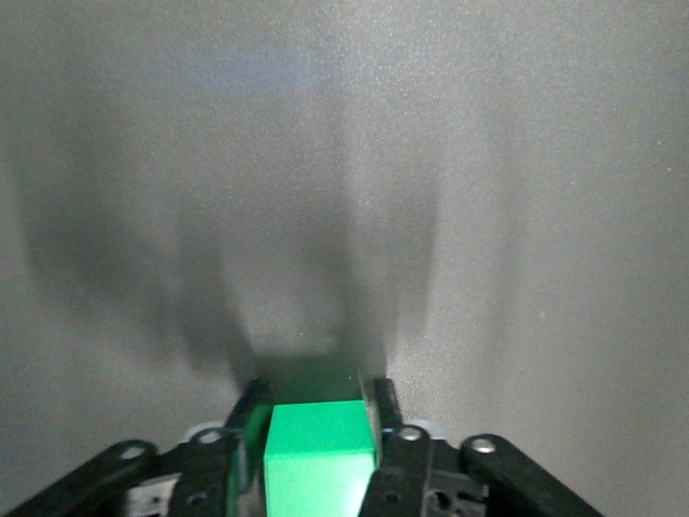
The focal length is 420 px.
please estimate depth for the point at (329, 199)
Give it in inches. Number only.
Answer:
5.7
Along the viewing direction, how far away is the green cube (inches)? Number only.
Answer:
5.2
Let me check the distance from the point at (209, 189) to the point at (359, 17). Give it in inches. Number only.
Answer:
2.9
